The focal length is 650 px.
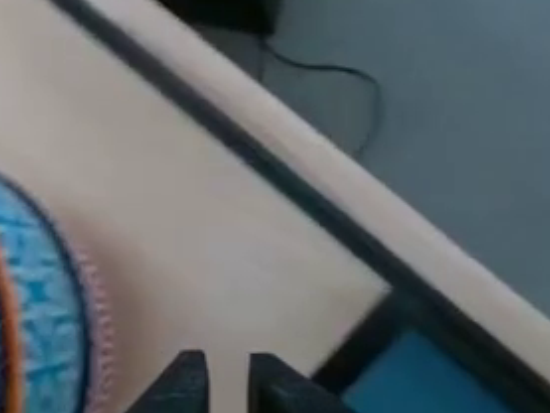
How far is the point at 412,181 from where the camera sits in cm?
120.4

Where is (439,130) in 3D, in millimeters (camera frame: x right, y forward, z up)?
(283, 1215, 131)

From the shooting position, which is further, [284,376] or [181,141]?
[181,141]

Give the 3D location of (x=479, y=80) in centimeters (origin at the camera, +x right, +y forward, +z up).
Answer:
(34.9, 122.3, 21.6)

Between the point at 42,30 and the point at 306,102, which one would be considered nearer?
the point at 42,30

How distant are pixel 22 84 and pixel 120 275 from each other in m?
0.087

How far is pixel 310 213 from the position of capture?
0.228 metres

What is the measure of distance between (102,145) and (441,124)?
1044 mm

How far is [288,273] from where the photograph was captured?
225 millimetres

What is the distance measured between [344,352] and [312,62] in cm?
110.0

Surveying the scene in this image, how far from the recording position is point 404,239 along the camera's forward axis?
35.6cm

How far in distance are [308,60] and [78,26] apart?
1.030 meters

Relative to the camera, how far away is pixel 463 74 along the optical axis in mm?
1227

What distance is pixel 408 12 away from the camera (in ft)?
4.109

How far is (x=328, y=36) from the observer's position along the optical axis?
125.6 centimetres

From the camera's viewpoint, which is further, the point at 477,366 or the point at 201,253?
the point at 477,366

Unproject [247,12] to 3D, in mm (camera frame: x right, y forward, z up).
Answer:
(-54, 1170, 336)

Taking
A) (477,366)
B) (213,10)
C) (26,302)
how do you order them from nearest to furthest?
(26,302) → (477,366) → (213,10)

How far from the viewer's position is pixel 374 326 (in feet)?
0.643

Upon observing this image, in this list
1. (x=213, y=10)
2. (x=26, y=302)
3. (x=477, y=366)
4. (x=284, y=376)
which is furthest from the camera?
(x=213, y=10)

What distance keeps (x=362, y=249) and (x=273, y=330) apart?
0.041 m

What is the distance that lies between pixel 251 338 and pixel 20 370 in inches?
3.75

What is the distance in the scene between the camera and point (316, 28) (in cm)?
126.0
